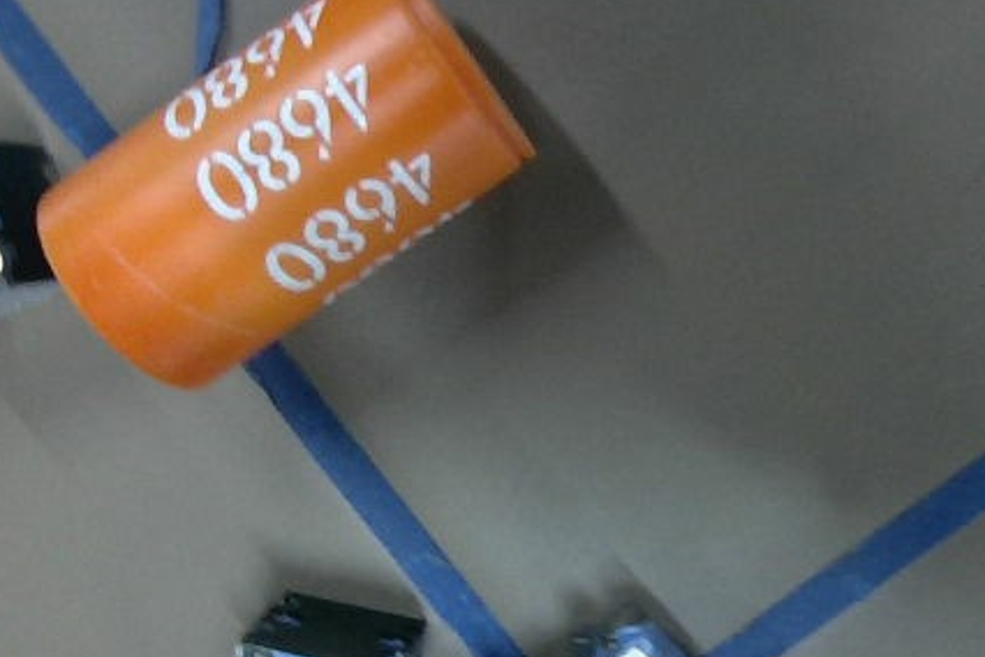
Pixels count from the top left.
**Could you tell me the width of the orange cylinder? Answer in a sentence.**
The orange cylinder is approximately 0.044 meters in width.

**how long is the thing, the orange cylinder
Answer in a sentence.**
Measured end to end, the orange cylinder is approximately 0.080 meters.

**How far off is the orange cylinder from whoever took this picture? Answer in a sentence.**
The z-distance from the camera to the orange cylinder is 0.182 meters.

